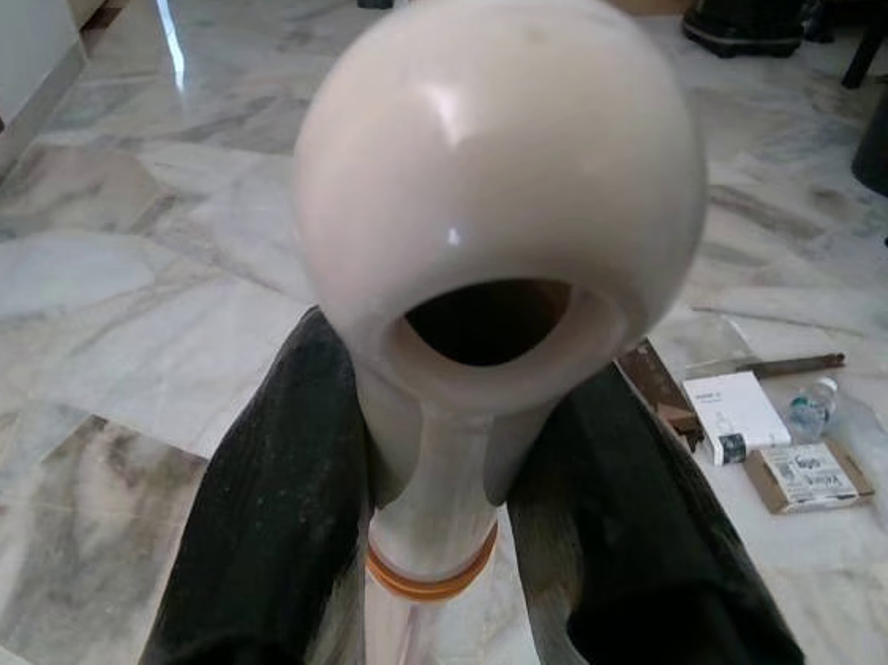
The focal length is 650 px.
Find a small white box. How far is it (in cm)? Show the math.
Pixel: (741, 424)
Edges: (723, 375), (752, 449)
Apparent size = sqrt((752 - 723)^2 + (449 - 375)^2) = 79 px
Actual size ≈ 11.9 cm
Distance = focal length * actual size / apparent size = 650 * 11.9 / 79 = 97.9 cm
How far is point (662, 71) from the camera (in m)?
0.07
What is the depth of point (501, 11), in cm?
6.2
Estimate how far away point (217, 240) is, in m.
1.30
